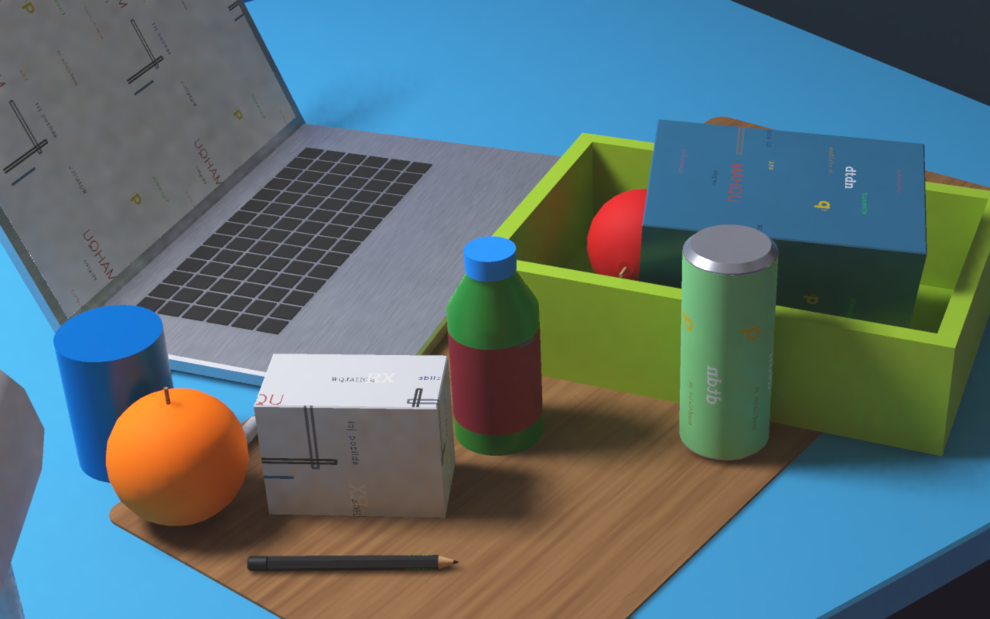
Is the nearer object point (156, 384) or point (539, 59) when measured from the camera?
point (156, 384)

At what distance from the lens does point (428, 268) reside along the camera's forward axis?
3.796 feet

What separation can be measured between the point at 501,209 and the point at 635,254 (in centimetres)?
17.6

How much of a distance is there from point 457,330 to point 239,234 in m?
0.32

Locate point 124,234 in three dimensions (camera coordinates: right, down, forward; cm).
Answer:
(-26.2, -5.3, 116.4)

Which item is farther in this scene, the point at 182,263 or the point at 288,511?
the point at 182,263

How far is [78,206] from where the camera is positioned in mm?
1131

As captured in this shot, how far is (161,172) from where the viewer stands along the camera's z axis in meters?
1.21

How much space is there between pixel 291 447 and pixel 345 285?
0.24m

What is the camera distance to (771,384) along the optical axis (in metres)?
0.96

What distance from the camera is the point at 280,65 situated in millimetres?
1523

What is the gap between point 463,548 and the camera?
2.987ft

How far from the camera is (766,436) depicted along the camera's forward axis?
97.1 centimetres

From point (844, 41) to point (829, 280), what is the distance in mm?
571

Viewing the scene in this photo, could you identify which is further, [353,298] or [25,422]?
[353,298]

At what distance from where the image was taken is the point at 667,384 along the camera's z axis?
1.02 m

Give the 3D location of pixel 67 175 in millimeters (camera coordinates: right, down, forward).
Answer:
(-293, -92, 1128)
